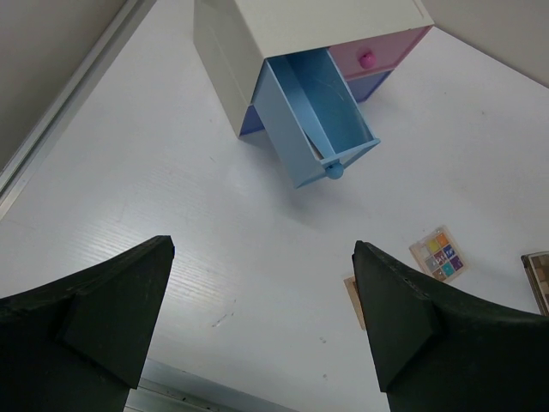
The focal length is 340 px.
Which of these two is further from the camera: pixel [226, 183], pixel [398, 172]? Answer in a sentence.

It's pixel [398, 172].

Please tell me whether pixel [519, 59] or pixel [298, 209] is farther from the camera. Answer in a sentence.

That's pixel [519, 59].

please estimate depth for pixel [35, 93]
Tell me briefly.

Around 41 centimetres.

